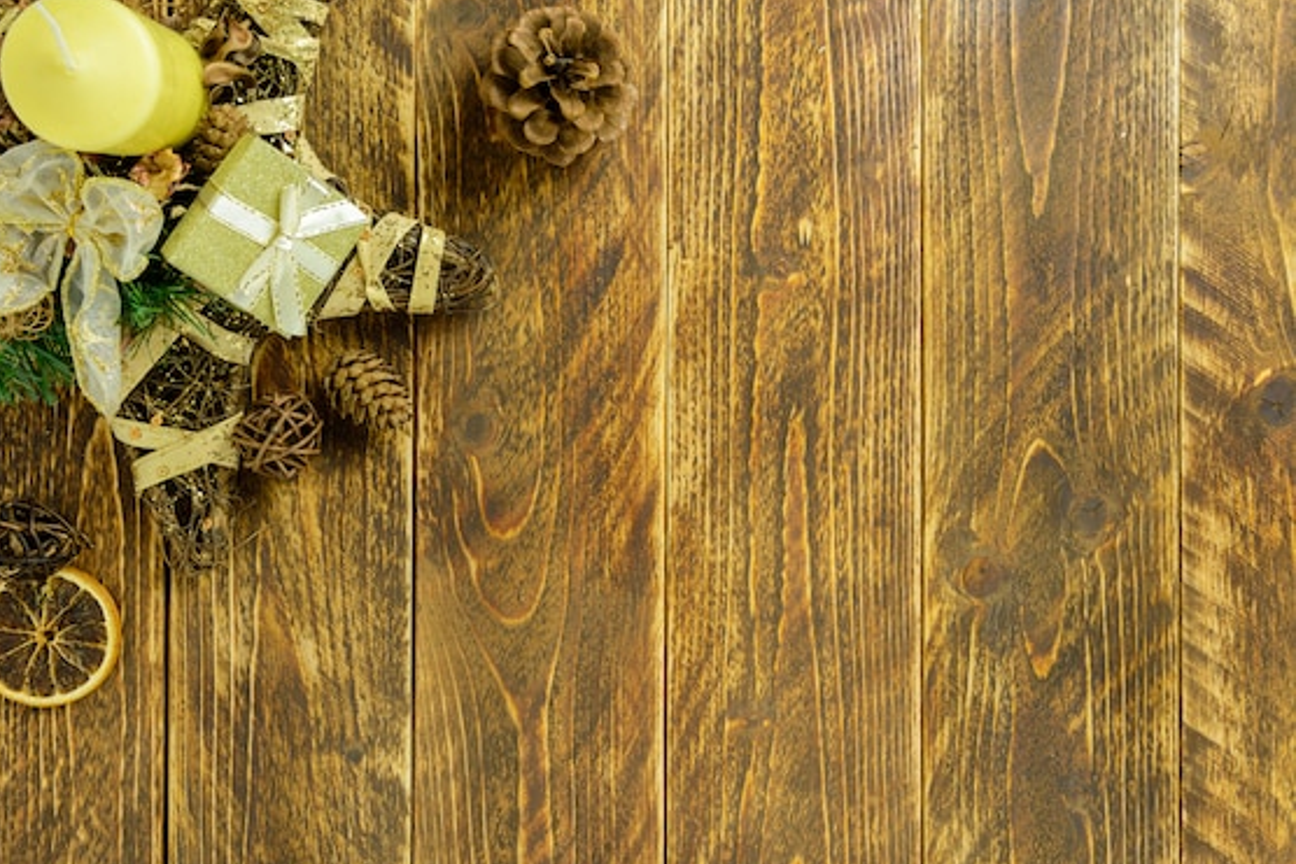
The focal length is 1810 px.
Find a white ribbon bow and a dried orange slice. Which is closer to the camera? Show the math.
White ribbon bow: pixel (40, 241), depth ≈ 67.7 cm
Dried orange slice: pixel (47, 636), depth ≈ 74.8 cm
Depths: 67.7 < 74.8
Answer: white ribbon bow
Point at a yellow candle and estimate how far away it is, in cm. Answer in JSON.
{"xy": [101, 75], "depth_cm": 63.0}
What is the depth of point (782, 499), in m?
0.756
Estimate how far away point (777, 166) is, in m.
0.752
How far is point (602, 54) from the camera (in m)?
0.709
